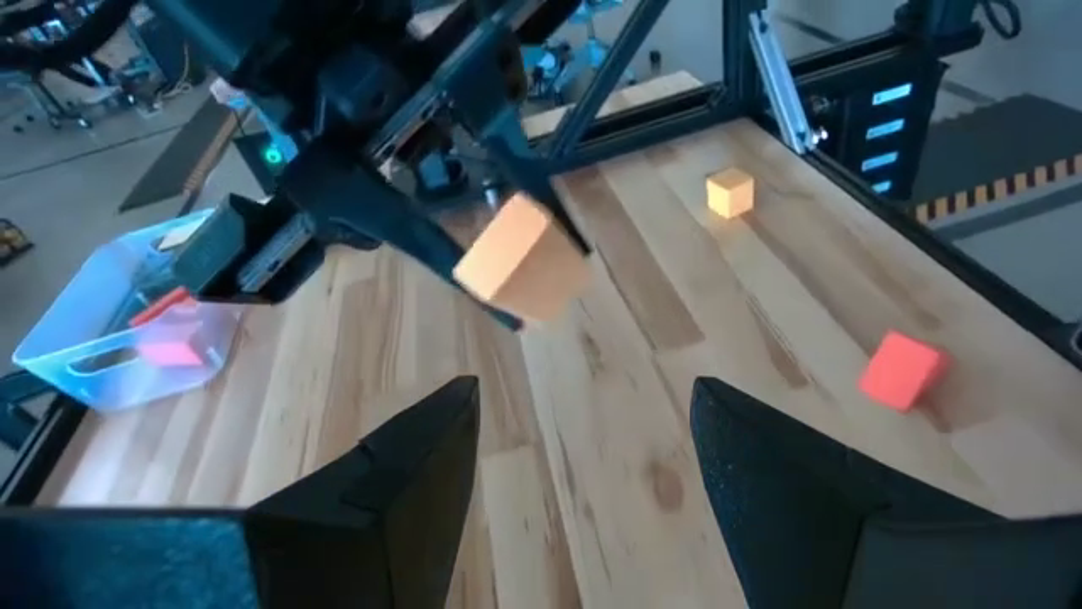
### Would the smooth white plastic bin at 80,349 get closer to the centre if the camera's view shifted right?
No.

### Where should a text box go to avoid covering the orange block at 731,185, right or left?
Left.

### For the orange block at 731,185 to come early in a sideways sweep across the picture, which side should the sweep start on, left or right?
Right.

